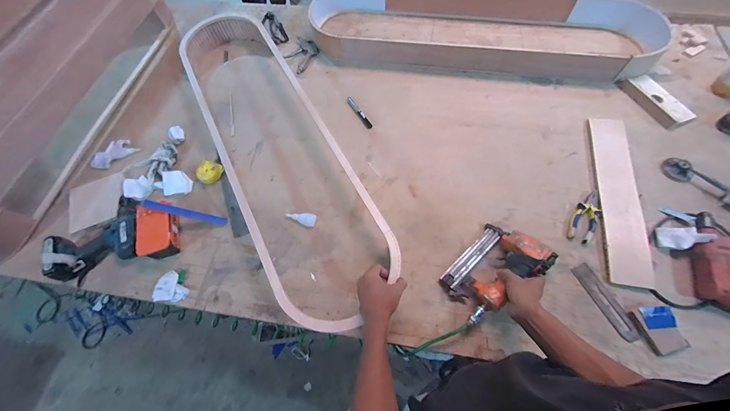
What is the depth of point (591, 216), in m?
0.80
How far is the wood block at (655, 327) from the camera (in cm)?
66.6
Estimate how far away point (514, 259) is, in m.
0.68
